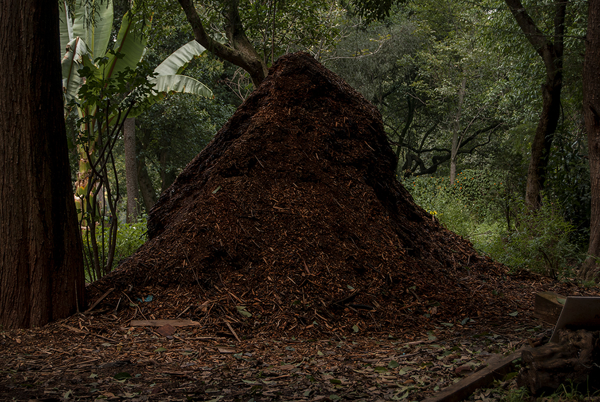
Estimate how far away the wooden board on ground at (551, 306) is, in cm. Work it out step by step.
Edge pixels: (535, 294), (564, 305)
Physical size ~ 21.9 cm
Size in the image = sqrt((564 - 535)**2 + (305 - 294)**2) = 31 px
Focal length ~ 470 px
Depth = focal length * physical size / size in the image = 470 * 21.9 / 31 = 332.0 cm
